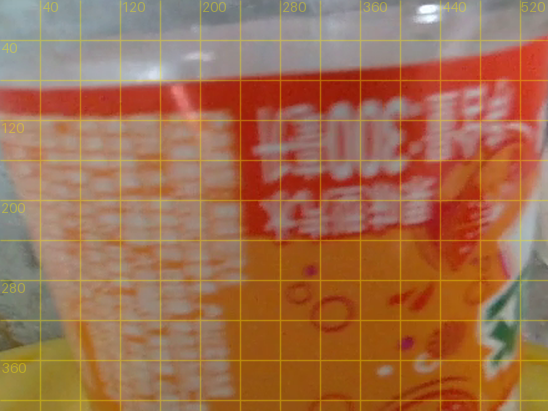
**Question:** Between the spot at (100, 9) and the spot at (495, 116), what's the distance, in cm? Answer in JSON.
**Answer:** {"result_cm": 6.2}

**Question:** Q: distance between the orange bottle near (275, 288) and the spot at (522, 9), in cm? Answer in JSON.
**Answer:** {"result_cm": 8.0}

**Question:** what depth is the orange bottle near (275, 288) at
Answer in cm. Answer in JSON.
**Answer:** {"result_cm": 5.3}

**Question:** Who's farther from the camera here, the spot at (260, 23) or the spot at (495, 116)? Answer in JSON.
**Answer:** {"result": "spot at (260, 23)"}

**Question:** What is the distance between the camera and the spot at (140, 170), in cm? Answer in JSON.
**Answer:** {"result_cm": 4.9}

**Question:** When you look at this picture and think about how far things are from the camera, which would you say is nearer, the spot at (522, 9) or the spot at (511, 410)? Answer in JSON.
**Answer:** {"result": "spot at (511, 410)"}

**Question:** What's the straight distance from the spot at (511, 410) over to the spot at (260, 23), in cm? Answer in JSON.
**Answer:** {"result_cm": 7.1}

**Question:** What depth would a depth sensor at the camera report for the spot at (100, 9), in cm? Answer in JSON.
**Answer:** {"result_cm": 7.8}

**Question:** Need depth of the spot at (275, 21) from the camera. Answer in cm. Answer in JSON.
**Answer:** {"result_cm": 8.4}

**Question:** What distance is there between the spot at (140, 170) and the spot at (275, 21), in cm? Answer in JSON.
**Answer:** {"result_cm": 4.7}

